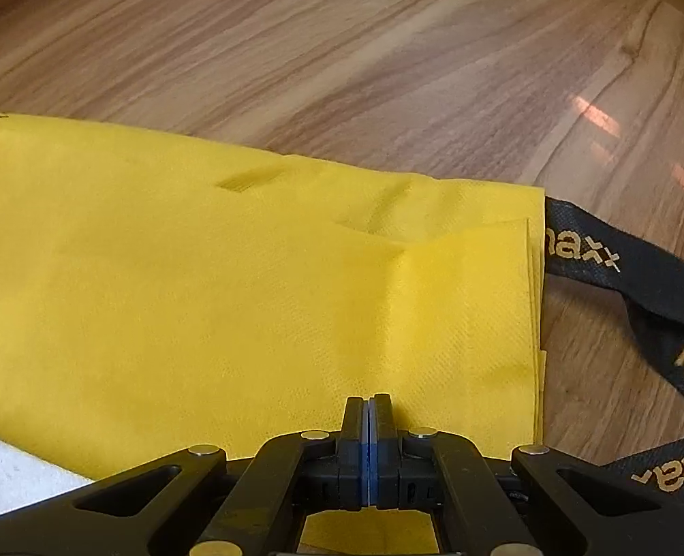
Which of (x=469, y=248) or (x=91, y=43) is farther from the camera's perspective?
(x=91, y=43)

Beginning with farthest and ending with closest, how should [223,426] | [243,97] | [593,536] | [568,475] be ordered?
1. [243,97]
2. [223,426]
3. [568,475]
4. [593,536]

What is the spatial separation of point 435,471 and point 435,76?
0.228 meters

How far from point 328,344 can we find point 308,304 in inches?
0.57

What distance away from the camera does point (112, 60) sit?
263 millimetres

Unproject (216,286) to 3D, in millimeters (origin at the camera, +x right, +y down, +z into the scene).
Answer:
(-40, 3, 157)

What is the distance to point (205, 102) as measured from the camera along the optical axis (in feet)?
0.794

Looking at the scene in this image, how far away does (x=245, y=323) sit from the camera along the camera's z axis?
0.151 metres

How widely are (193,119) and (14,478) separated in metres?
0.181

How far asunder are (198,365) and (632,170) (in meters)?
0.230

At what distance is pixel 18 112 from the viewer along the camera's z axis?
0.770 ft

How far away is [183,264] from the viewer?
0.523 ft

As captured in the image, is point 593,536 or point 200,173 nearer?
point 593,536

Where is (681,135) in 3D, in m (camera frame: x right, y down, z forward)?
(0.213, -0.093, 0.257)

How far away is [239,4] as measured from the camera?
0.301m

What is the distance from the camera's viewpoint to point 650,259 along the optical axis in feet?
0.564

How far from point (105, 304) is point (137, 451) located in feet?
0.163

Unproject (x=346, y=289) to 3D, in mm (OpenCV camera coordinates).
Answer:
(1, 4, 160)

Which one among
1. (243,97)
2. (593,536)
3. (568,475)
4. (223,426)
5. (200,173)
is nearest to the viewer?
(593,536)

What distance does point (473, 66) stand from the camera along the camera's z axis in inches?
10.57

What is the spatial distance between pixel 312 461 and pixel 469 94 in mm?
219

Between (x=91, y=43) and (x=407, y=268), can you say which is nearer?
(x=407, y=268)

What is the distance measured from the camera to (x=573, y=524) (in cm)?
6.2
